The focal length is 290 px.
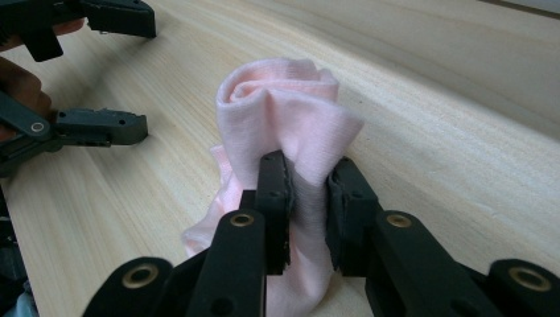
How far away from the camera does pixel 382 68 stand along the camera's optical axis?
128 mm

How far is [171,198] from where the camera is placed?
5.99 inches

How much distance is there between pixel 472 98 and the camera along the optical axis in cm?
11.0

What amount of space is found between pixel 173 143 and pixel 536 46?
0.556 ft

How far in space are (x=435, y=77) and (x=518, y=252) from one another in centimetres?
7.0

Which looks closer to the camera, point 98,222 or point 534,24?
point 534,24

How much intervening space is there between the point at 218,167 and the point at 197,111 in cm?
4.0

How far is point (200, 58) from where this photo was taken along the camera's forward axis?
0.18 metres

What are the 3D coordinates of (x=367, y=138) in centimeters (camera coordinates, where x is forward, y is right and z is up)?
(12.1, 3.7, 0.9)

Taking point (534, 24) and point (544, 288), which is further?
point (534, 24)

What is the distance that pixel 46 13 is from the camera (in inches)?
6.62

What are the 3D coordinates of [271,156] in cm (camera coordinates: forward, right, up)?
(9.1, -0.3, 0.1)

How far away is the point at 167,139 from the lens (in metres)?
0.17

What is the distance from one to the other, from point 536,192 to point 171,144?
0.16 metres

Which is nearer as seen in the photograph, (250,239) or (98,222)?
(250,239)

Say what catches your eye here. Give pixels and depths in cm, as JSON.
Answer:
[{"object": "rolled pink cloth", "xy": [284, 112], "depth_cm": 8.6}]

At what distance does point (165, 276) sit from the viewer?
0.06 meters

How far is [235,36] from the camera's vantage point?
17.0 cm
